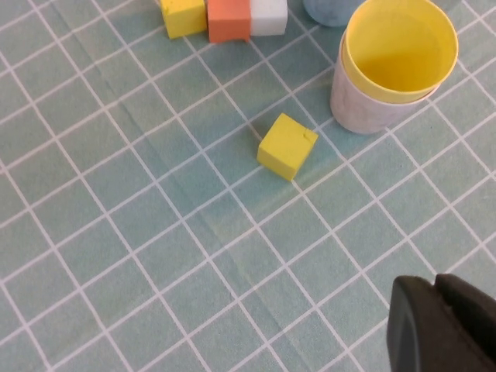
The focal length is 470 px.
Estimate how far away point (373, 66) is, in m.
0.39
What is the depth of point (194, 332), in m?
0.37
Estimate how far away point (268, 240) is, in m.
0.39
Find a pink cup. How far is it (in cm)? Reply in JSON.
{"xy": [363, 115], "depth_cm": 36.3}
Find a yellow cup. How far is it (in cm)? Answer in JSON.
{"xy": [399, 50], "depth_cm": 37.4}
